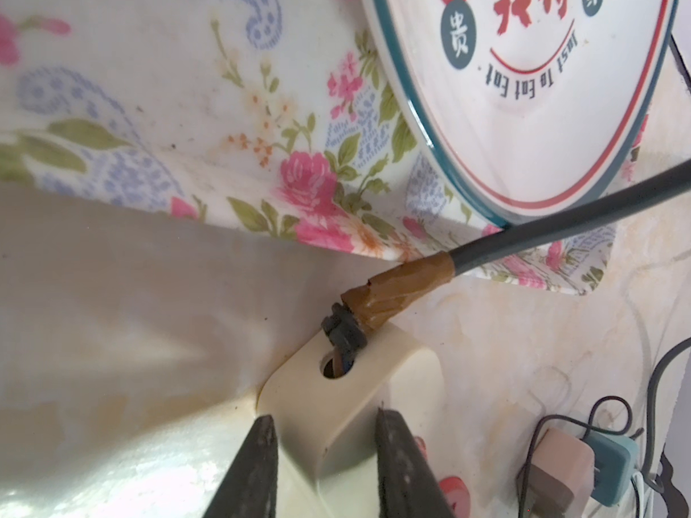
To push the floral tray at x=125, y=44 off the farther of the photo's left and right edges, which side of it do I poke, right or left?
left
Should someone behind the camera, looking the same way, grab the floral tray at x=125, y=44 with their right or left hand if they want to reach across their body?
right
